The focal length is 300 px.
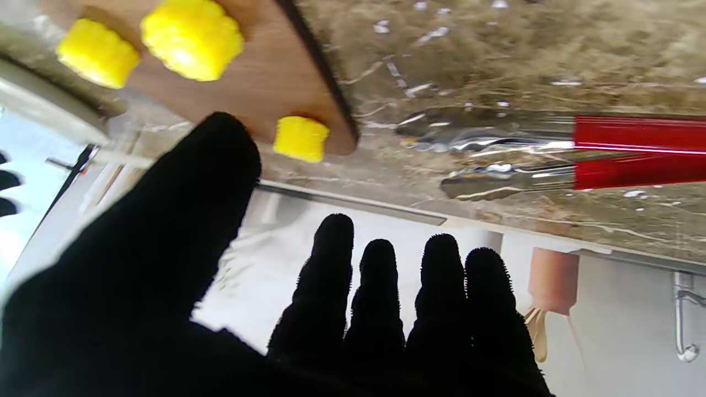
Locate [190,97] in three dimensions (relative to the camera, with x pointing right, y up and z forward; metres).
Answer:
(-0.178, 0.113, 0.321)

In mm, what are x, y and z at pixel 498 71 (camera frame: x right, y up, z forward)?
(87, 81, 184)

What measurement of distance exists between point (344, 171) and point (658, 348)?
519 millimetres

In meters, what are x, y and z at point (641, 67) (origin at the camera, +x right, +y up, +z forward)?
(0.148, 0.071, 0.154)

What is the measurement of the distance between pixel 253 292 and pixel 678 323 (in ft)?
2.433

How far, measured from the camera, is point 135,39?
24.4 cm

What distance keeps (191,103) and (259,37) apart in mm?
179

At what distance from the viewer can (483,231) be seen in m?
0.558

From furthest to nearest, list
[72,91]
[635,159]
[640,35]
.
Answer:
[72,91], [635,159], [640,35]

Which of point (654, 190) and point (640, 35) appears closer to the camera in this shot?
point (640, 35)

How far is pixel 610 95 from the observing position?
17.6cm

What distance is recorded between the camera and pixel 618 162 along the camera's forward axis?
23.2 centimetres

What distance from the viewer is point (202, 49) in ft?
0.602

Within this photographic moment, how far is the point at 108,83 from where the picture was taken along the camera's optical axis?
0.844 feet

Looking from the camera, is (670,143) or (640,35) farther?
(670,143)

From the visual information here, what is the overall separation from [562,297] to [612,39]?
462 mm

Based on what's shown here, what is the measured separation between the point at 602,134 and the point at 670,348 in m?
0.444

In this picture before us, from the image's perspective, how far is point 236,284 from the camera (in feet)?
2.300

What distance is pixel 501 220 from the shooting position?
1.434ft

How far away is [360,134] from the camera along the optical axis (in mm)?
316

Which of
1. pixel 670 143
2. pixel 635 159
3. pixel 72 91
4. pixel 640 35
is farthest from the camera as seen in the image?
pixel 72 91

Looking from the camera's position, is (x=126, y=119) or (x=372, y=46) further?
(x=126, y=119)
